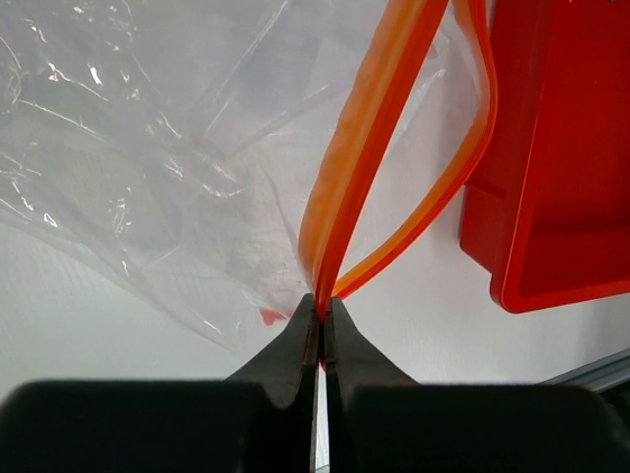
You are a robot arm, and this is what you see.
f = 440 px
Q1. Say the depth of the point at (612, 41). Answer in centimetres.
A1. 31.9 centimetres

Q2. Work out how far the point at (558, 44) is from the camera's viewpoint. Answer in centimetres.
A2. 23.0 centimetres

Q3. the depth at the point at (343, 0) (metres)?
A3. 0.260 metres

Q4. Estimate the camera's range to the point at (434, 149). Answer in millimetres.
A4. 312 millimetres

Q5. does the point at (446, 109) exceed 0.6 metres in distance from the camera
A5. No

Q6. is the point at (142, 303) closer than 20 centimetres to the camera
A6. No

